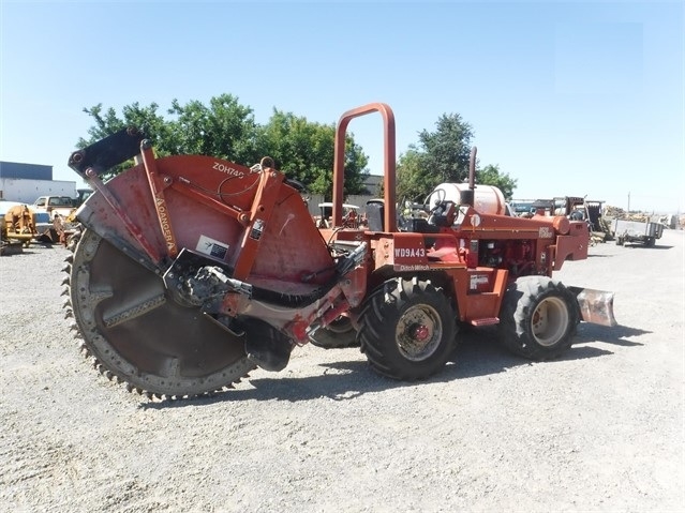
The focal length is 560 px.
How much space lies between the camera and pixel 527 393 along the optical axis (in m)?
5.58

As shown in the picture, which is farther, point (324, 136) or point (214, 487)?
point (324, 136)

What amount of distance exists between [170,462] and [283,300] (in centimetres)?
202

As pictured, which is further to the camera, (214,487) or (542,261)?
(542,261)

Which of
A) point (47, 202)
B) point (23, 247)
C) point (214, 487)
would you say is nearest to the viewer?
point (214, 487)

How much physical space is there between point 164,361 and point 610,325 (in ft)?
18.7

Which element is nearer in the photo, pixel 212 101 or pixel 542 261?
pixel 542 261

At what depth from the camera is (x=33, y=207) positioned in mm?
24281

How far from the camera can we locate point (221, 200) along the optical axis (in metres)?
5.30

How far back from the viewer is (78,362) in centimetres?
620

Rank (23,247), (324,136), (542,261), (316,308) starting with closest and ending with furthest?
(316,308) < (542,261) < (23,247) < (324,136)

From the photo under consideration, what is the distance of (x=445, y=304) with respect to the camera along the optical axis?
621cm

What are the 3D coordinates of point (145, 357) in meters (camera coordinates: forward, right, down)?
(5.06, -1.77, 0.90)

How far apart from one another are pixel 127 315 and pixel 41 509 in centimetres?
192

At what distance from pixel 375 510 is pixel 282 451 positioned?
0.96m

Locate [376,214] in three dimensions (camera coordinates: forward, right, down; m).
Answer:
(6.80, 0.41, -0.50)

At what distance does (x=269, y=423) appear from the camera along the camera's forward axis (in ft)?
15.1

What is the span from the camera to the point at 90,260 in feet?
15.7

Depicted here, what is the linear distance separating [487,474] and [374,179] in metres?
39.5

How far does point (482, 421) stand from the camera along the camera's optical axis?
4797 millimetres

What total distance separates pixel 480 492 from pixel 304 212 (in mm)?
3164

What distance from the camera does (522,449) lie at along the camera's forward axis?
4.26 meters

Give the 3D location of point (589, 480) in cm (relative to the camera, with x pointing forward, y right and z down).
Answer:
(380, 166, 151)
